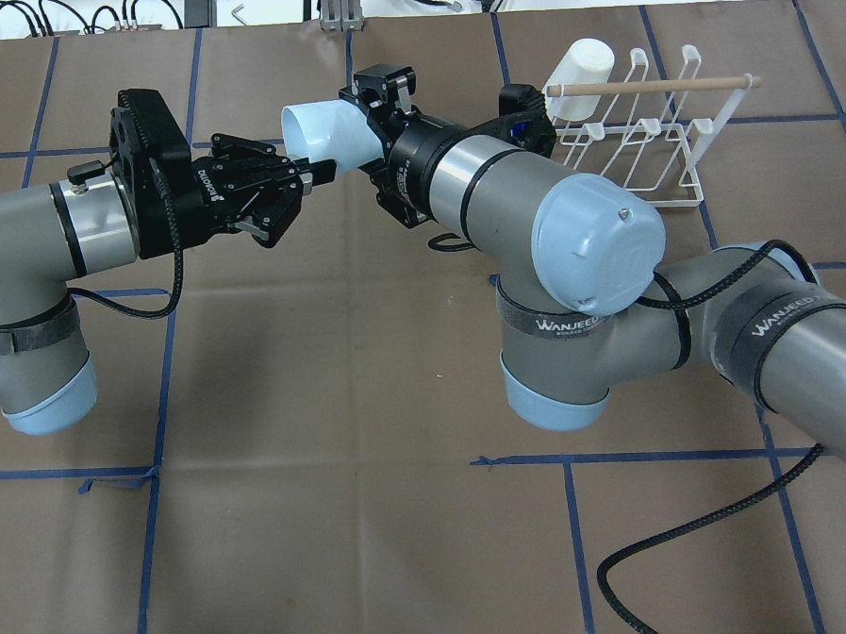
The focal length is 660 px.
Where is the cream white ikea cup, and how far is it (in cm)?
(588, 60), 81.7 cm
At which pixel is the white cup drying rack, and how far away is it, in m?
(685, 155), 0.926 m
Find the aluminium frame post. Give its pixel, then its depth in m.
(341, 11), 1.036 m
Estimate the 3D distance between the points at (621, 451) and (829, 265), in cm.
39.3
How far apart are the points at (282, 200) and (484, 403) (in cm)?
40.8
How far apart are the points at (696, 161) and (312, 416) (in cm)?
63.9
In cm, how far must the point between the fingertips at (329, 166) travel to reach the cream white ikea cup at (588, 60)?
42.5
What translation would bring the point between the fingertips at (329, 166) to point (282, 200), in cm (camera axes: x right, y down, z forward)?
-3.8, 3.8, -5.4
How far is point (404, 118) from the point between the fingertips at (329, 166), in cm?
9.3
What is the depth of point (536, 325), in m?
0.431
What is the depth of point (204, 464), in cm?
79.8
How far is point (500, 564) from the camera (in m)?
0.736
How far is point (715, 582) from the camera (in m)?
0.717
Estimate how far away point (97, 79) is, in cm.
106.1
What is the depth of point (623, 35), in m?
1.037
